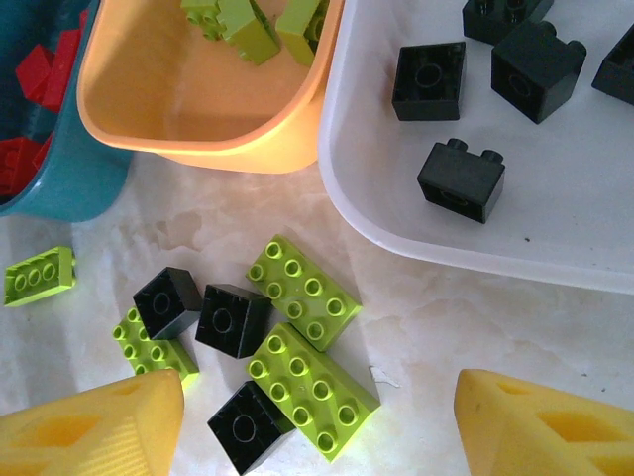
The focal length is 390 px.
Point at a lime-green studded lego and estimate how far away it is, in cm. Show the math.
Location: (311, 389)
Edge pixels: (259, 347), (355, 433)
Span in pixels = √((355 − 259)² + (433 − 347)²) = 129 px
Actual span ≈ 6.2 cm
Distance = focal length × actual span / span in pixels = 390 × 6.2 / 129 = 18.7 cm
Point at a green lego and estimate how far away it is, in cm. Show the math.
Location: (318, 306)
Edge pixels: (283, 312), (321, 270)
Span in pixels = √((321 − 283)² + (312 − 270)²) = 57 px
Actual span ≈ 3.0 cm
Distance = focal length × actual span / span in pixels = 390 × 3.0 / 57 = 20.5 cm
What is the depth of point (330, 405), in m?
0.18
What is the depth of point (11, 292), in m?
0.30
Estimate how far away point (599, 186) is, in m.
0.17
